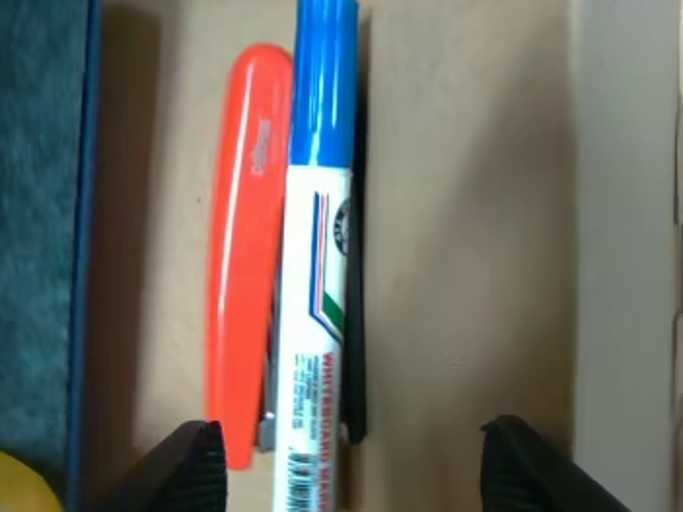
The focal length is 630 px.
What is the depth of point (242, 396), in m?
0.154
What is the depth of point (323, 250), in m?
0.146
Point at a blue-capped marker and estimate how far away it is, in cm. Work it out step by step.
Pixel: (325, 47)
Edges: (280, 286), (344, 289)
Apparent size = √((344 − 280)² + (289 − 286)²) = 64 px
Physical size ≈ 1.5 cm
Depth = focal length × physical size ÷ apparent size = 630 × 1.5 ÷ 64 = 14.8 cm
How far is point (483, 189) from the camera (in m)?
0.110
